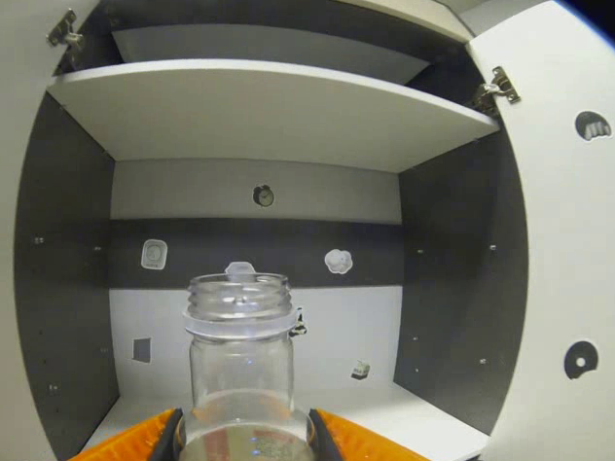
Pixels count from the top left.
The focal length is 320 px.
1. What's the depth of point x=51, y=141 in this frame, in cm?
21.0 centimeters
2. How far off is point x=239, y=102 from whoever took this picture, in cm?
29.5 centimeters
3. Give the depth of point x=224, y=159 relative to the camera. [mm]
459 millimeters
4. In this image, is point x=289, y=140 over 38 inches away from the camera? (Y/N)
N
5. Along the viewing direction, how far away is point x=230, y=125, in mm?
348 millimeters
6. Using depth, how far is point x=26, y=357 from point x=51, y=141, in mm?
225 millimeters
